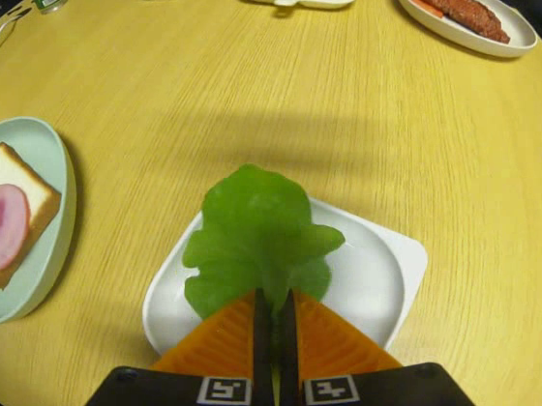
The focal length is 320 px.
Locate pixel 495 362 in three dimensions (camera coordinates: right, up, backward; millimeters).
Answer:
(147, -130, -146)

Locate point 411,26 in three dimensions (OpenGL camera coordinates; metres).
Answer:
(0.168, 0.235, -0.293)

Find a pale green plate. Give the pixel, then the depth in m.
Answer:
[37,145], 0.224 m

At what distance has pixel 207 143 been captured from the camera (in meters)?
0.24

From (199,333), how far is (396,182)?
169mm

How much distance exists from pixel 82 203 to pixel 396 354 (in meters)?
0.25

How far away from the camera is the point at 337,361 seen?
0.299 feet

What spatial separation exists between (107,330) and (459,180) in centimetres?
27.6

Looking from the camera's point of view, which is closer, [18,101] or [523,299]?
[523,299]

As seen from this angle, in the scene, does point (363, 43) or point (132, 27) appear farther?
point (132, 27)

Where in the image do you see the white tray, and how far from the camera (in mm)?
(380, 279), 178 mm

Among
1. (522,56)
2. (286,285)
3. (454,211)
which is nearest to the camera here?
(286,285)

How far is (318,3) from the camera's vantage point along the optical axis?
0.30m

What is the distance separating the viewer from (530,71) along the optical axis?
256mm

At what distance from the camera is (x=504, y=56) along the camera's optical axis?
25.2 centimetres

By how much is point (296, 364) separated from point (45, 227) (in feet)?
0.69

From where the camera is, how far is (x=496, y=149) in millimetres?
216

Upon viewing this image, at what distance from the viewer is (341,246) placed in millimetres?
188

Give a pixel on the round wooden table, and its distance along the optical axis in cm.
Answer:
(270, 87), 25.9 cm

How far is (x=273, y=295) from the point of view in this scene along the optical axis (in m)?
0.15

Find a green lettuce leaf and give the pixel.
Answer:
(257, 232)
